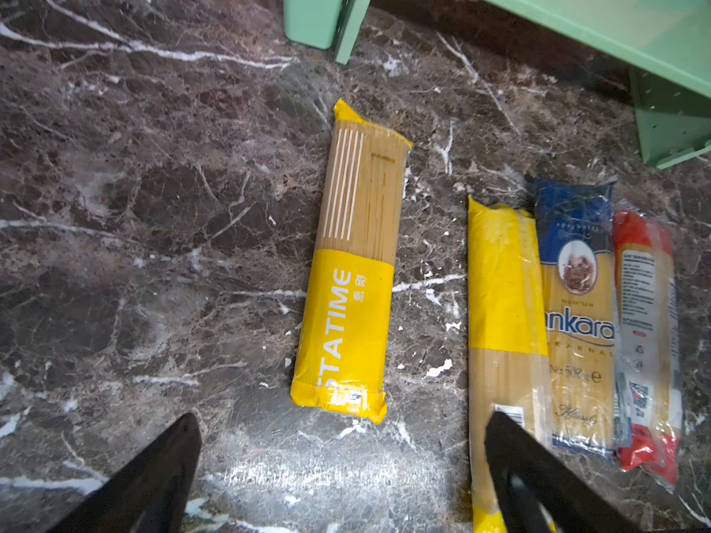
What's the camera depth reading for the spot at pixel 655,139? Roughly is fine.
47 centimeters
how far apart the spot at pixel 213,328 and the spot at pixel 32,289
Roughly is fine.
13 centimeters
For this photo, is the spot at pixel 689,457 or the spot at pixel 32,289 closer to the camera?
The spot at pixel 32,289
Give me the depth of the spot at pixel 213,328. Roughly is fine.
25 centimeters
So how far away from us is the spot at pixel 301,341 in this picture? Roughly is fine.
25 centimeters
